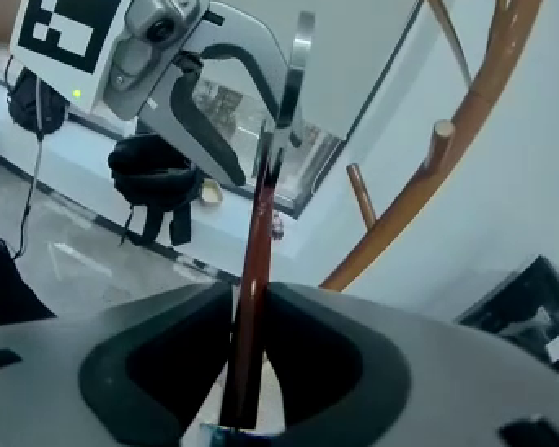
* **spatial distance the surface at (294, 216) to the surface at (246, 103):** 668 millimeters
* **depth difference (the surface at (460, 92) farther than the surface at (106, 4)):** 583 millimeters
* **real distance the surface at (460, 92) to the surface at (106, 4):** 962 millimeters
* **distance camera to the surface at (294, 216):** 1369 millimeters
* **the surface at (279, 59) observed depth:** 138 millimeters
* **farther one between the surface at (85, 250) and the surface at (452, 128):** the surface at (85, 250)
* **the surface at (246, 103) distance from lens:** 1194 millimeters
